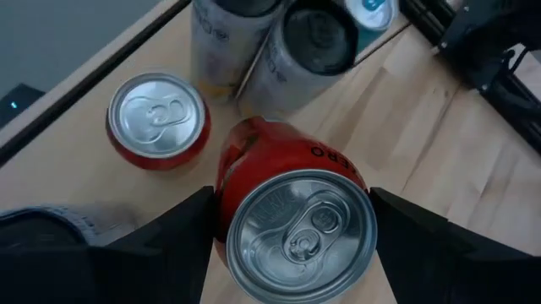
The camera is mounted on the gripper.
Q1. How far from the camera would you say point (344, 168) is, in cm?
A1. 9.8

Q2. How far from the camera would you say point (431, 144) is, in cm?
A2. 45.1

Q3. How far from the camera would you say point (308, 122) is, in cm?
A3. 38.8

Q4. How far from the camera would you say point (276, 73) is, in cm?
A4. 18.6

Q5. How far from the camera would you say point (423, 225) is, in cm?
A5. 7.3

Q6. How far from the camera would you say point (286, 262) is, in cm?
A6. 9.8

